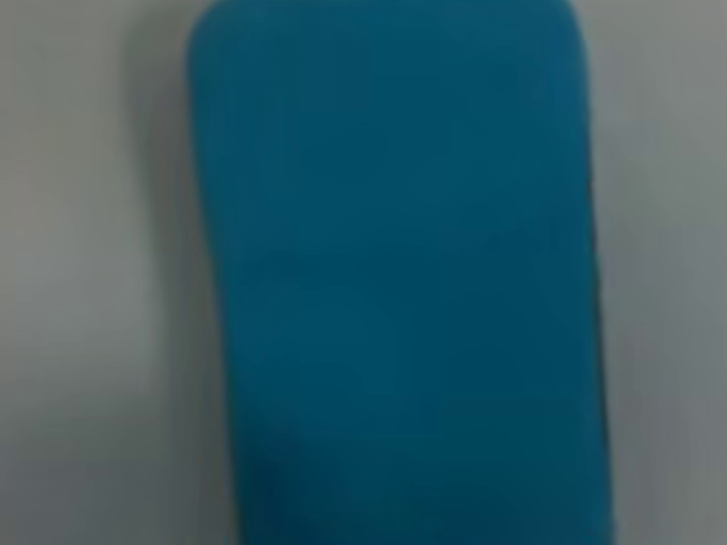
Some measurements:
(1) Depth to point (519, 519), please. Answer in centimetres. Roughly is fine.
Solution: Approximately 15 centimetres
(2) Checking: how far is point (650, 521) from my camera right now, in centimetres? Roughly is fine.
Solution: Approximately 15 centimetres
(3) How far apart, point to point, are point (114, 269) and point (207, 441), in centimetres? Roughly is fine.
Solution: Approximately 2 centimetres
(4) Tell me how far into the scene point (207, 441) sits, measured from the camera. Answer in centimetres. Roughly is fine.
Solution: Approximately 16 centimetres
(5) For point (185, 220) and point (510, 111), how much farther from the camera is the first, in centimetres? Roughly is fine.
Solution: Approximately 2 centimetres
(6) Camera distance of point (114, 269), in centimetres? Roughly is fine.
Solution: Approximately 16 centimetres
